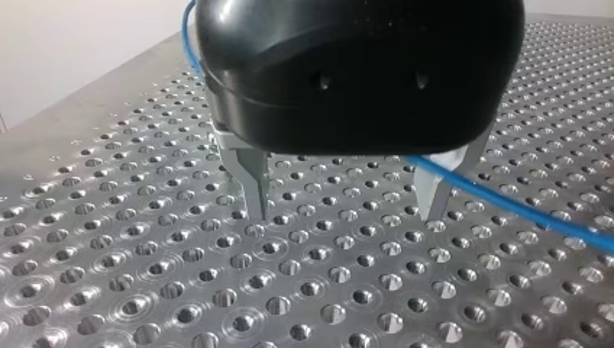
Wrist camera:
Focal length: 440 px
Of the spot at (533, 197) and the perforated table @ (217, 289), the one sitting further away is the spot at (533, 197).
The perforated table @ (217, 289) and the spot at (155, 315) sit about two centimetres from each other.
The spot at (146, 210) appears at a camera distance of twenty centimetres.
